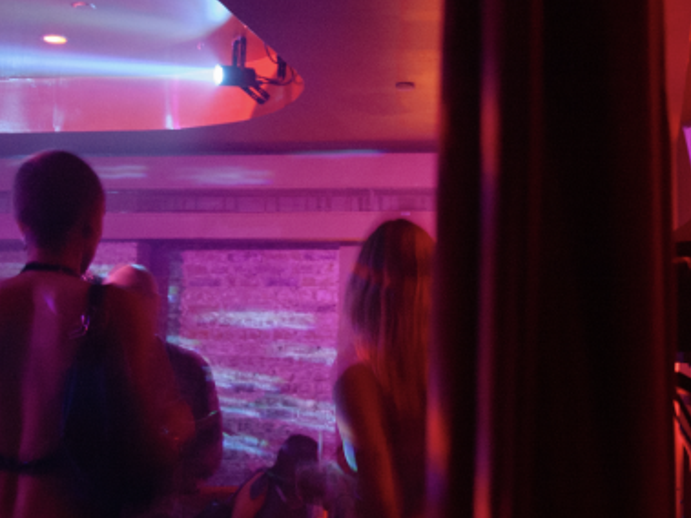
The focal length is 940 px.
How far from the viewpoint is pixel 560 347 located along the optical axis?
867 millimetres

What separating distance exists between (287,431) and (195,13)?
3.46m

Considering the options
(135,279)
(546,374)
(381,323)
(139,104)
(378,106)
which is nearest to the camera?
(546,374)

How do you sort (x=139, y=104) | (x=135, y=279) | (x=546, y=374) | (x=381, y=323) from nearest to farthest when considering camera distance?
1. (x=546, y=374)
2. (x=381, y=323)
3. (x=135, y=279)
4. (x=139, y=104)

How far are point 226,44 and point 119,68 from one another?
106 cm

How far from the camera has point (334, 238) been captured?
22.7 feet

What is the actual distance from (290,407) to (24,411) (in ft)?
18.1

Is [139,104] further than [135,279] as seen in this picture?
Yes

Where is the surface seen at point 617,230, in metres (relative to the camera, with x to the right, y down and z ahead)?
(0.26, -0.03, 0.87)

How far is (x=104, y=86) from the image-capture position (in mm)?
6576

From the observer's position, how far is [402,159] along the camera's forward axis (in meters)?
6.55

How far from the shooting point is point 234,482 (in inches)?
294

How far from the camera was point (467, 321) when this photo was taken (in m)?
0.90

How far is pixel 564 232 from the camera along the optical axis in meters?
0.88

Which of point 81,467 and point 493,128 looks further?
point 81,467

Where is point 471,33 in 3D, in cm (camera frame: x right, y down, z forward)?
(13, -23, 94)

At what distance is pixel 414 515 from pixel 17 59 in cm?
544

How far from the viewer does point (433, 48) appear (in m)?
3.99

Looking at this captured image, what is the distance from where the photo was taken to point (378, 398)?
67.0 inches

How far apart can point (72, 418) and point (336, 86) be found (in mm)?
3239

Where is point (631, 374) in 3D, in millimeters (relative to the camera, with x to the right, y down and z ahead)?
(270, 109, 857)

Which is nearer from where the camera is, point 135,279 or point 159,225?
point 135,279

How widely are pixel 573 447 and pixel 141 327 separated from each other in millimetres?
1227
